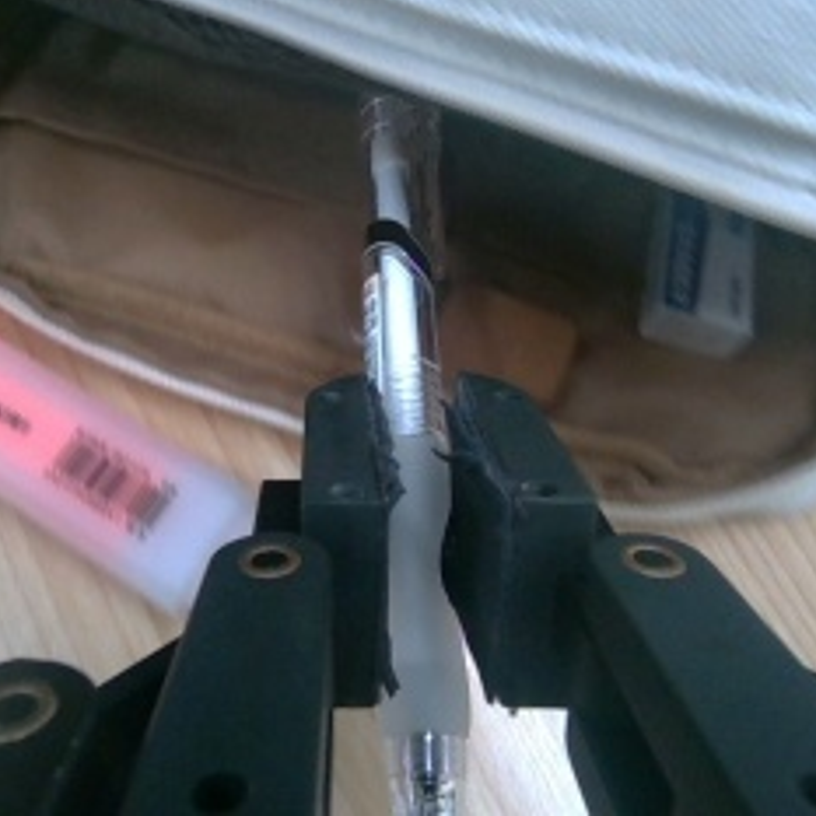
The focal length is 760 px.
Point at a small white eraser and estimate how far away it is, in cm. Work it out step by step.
Pixel: (698, 264)
Opposite edges: (651, 269), (752, 282)
Size in pixels = √((752 - 651)² + (282 - 269)²) = 102 px
Actual size ≈ 1.9 cm
Depth = focal length · actual size / size in pixels = 760 · 1.9 / 102 = 14.2 cm
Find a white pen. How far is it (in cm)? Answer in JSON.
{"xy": [425, 712], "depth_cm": 8.6}
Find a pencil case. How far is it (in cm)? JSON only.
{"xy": [131, 173], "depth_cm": 17.2}
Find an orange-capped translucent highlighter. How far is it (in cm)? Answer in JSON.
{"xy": [141, 509], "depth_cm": 13.3}
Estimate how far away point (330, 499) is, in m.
0.073
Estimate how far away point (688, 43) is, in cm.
9.2
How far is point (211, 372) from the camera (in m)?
0.153
